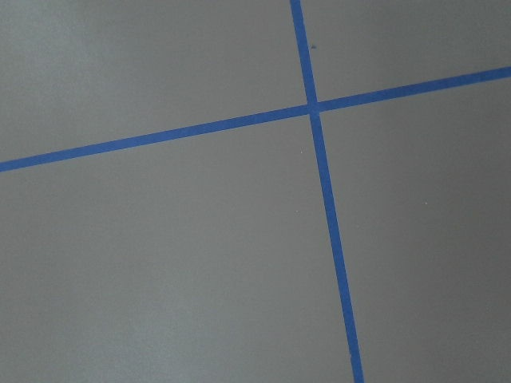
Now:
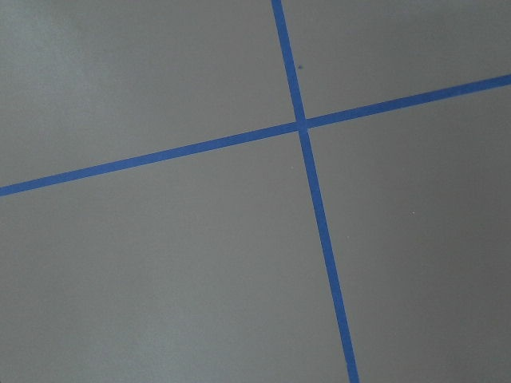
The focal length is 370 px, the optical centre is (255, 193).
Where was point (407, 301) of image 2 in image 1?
[415, 293]
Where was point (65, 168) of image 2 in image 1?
[62, 146]
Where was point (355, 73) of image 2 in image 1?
[371, 55]
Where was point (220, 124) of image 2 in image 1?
[228, 105]
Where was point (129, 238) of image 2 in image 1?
[129, 222]
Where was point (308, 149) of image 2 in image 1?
[319, 134]
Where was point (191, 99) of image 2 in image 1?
[197, 77]
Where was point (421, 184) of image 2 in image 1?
[434, 174]
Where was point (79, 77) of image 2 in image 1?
[79, 50]
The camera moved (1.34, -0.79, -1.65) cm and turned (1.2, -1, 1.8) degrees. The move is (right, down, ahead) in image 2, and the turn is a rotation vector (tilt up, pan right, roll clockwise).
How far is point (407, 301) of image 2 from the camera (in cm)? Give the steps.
Same point in image 1: (415, 293)
Lens distortion: small
Corrected for the turn = (415, 293) rotated by (-1.2, 1, -1.8) degrees = (427, 297)
Parallax in x = 427 - 407 = 20 px
Pixels from centre = 427 - 255 = 172 px
Depth = (focal length * move right - pixels from centre * move ahead) / parallax = (370 * 1.34 - 172 * (-1.65)) / 20 = (495.8 - (-283.8)) / 20 = 779.6 / 20 = 39.0 cm
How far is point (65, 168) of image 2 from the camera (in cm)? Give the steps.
Same point in image 1: (62, 146)
Lens distortion: small
Corrected for the turn = (62, 146) rotated by (-1.2, 1, -1.8) degrees = (69, 160)
Parallax in y = 160 - 168 = -8 px, too small to triangulate
Depth by eye: about 42.2 cm
